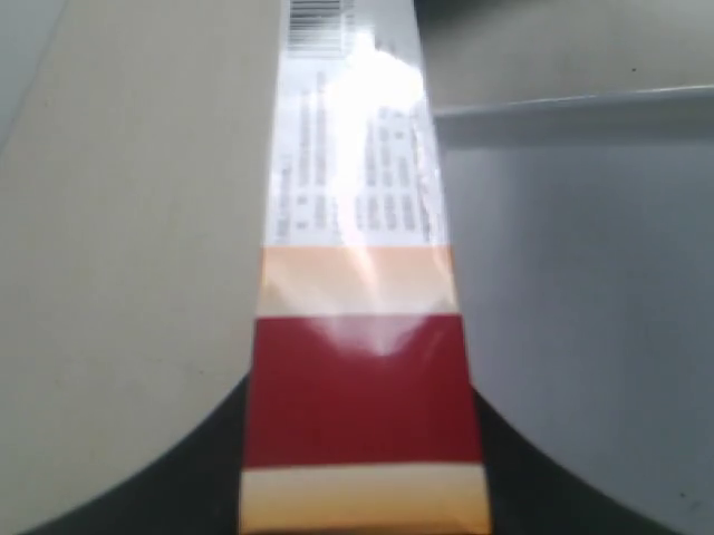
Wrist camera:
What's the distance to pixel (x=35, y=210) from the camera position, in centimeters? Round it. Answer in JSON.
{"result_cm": 41}

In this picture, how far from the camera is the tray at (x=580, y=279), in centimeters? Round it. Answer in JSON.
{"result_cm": 23}

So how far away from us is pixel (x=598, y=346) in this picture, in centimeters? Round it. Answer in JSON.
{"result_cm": 22}

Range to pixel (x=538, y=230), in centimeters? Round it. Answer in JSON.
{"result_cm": 25}

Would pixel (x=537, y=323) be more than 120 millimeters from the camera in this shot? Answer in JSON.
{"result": true}

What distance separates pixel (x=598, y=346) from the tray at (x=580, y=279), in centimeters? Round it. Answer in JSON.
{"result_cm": 3}

